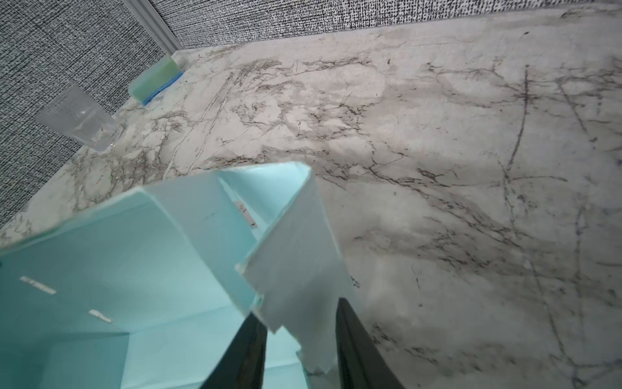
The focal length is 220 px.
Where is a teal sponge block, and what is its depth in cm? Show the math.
Location: (154, 80)
Edge pixels: (133, 97), (175, 63)
Span in the image = √((175 − 133)² + (97 − 63)²) = 54 px
Physical span ≈ 10.8 cm
Distance from the camera = focal length × physical span / span in the image = 220 × 10.8 / 54 = 44.0 cm
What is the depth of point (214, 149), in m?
0.285
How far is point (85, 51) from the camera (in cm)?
51.2
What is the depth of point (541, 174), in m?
0.135
